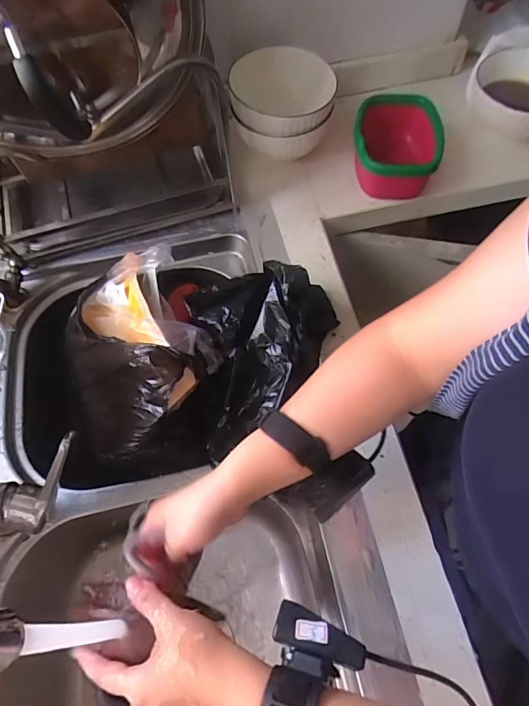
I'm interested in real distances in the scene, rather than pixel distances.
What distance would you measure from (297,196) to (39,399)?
0.53 meters

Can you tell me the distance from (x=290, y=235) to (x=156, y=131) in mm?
229

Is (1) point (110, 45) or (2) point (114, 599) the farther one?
(1) point (110, 45)

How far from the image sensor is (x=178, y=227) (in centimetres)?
63.9

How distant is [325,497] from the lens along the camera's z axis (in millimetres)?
380

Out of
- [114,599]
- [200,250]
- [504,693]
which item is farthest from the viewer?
[200,250]

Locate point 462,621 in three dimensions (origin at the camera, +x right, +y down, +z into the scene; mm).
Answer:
(194, 263, 422)

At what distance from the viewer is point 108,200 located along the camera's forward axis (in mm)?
661

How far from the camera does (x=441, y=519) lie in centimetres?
43.6

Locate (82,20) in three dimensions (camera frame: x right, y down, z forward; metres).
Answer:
(-0.187, -0.344, 0.445)

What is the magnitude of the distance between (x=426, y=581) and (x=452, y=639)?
0.05m

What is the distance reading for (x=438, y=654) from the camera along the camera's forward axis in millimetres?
410

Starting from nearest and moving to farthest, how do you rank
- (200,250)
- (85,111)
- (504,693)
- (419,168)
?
(504,693)
(85,111)
(419,168)
(200,250)

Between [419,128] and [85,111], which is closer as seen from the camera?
[85,111]

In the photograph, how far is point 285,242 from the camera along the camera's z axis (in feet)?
2.07

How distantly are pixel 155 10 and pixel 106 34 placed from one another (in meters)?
0.08

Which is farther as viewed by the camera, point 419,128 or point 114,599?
point 419,128

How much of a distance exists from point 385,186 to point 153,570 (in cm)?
55.4

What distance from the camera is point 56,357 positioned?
28.34 inches

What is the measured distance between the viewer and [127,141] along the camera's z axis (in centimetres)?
57.6

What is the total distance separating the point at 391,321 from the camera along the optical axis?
0.37 meters

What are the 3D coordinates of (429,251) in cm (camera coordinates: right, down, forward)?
(25.6, -15.8, 66.8)

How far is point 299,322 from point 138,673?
0.33 m
